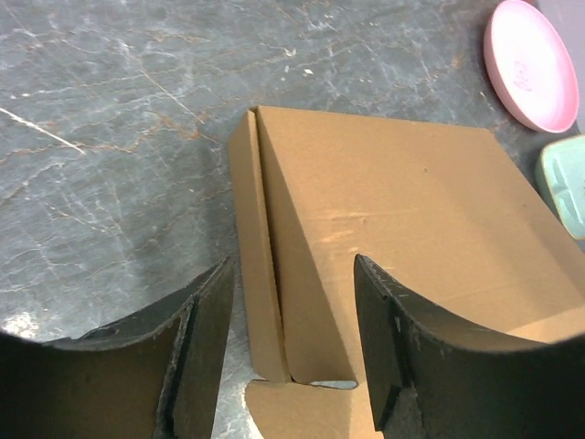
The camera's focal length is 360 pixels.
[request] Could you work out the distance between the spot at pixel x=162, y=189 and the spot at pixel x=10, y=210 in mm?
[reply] 91 millimetres
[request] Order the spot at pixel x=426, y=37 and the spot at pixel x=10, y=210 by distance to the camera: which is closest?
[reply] the spot at pixel x=10, y=210
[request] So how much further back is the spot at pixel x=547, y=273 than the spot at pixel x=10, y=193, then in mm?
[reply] 42 millimetres
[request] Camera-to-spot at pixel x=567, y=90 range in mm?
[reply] 531 millimetres
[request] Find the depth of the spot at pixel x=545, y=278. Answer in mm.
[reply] 259 millimetres
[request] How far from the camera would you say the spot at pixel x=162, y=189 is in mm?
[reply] 263 millimetres
